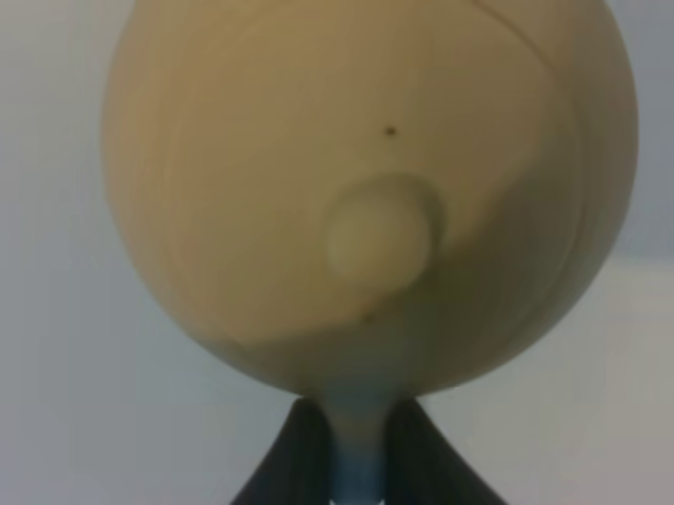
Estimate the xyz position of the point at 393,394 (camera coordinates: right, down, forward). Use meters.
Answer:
(0.010, 0.026, 0.121)

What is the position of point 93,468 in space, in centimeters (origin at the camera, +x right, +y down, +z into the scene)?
(-11.6, 9.8, 29.9)

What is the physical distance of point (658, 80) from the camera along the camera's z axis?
0.217 metres

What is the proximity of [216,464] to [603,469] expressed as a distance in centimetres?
18.2

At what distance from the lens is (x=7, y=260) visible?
0.258 meters

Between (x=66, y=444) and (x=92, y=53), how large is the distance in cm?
17.4

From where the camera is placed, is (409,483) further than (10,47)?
No

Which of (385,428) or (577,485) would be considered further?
(577,485)

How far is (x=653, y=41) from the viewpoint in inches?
8.44

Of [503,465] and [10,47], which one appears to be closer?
[10,47]

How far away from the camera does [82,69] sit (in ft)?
0.768

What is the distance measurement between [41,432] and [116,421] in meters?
0.035

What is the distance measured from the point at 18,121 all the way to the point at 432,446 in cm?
21.1

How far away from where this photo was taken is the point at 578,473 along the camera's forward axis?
1.040ft

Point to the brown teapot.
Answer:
[316,159]

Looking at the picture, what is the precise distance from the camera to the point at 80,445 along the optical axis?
0.963 feet

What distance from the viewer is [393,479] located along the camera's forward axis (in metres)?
0.104

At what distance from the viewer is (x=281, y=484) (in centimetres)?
8.8
